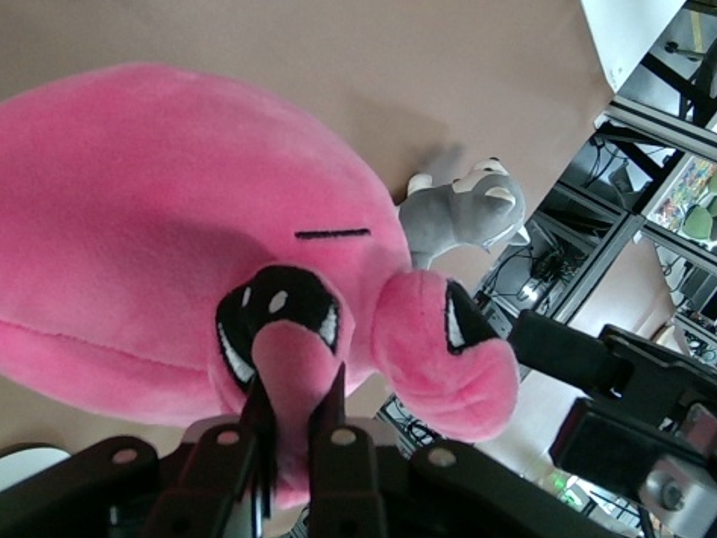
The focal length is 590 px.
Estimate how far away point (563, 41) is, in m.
0.954
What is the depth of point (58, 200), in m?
0.203
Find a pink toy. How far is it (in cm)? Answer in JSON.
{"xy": [147, 234], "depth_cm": 20.8}
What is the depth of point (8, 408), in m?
0.613
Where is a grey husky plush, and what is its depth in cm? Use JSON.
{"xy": [478, 209], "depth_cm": 78.2}
